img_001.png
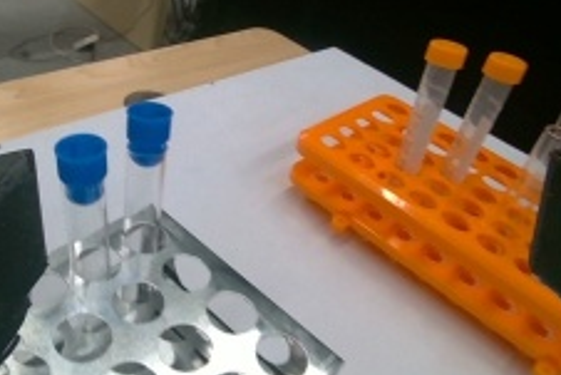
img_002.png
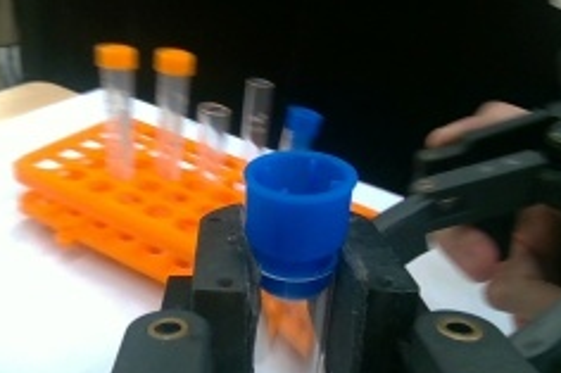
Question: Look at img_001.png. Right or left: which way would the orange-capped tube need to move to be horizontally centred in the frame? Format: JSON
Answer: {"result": "left"}

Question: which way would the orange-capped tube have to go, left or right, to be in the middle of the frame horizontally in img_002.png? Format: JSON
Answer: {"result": "right"}

